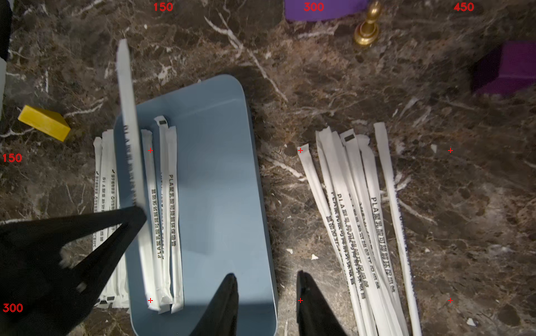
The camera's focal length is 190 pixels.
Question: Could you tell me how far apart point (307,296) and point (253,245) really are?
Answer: 163 millimeters

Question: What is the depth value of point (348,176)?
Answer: 199 millimeters

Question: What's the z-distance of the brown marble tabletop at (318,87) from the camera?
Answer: 223 millimeters

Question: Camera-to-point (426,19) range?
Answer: 197 millimeters

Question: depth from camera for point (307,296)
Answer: 76 millimeters

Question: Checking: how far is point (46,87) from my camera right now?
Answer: 348 millimeters

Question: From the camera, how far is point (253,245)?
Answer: 231 millimeters

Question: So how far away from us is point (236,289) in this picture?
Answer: 89 millimeters

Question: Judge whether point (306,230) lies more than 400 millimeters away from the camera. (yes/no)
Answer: no

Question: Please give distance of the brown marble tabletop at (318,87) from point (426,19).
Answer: 122 millimeters

